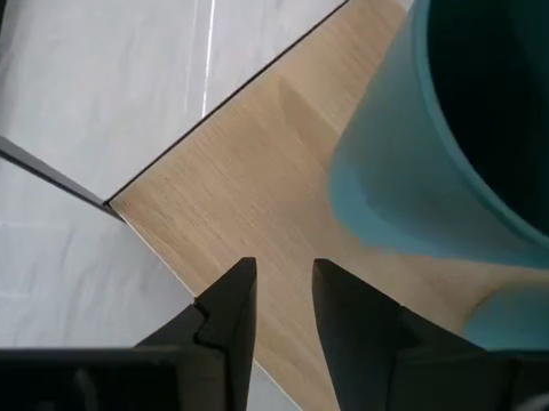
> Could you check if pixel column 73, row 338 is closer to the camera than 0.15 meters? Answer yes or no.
No
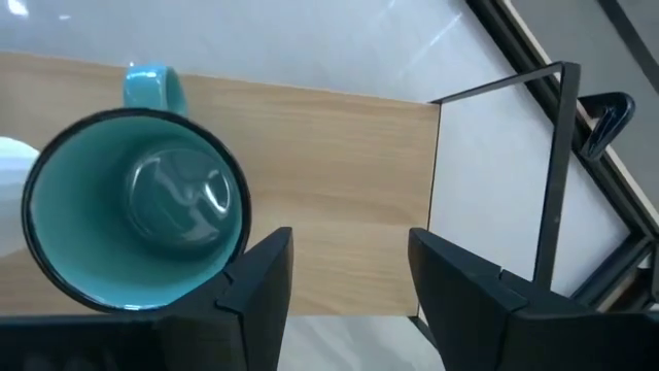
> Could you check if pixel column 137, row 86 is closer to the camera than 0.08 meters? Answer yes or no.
No
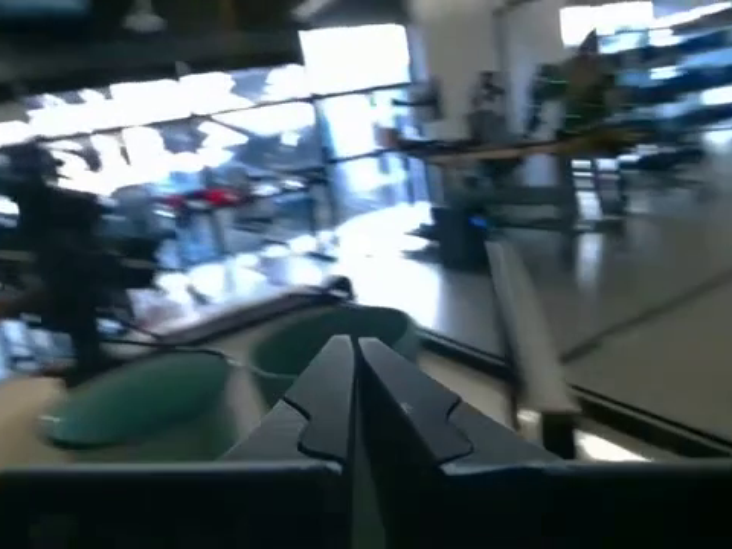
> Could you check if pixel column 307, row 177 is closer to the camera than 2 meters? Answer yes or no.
No
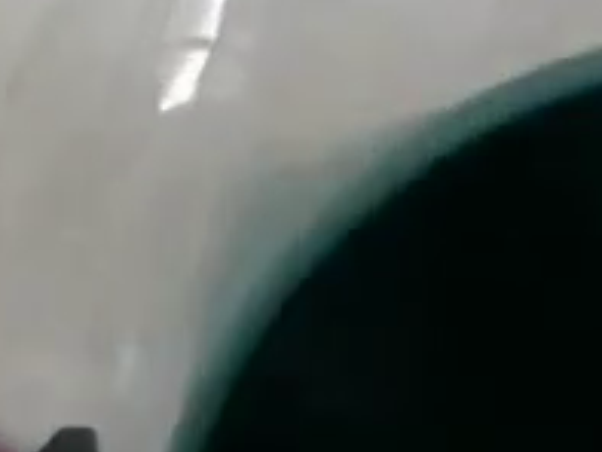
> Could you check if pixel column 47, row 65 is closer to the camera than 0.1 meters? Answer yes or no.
No
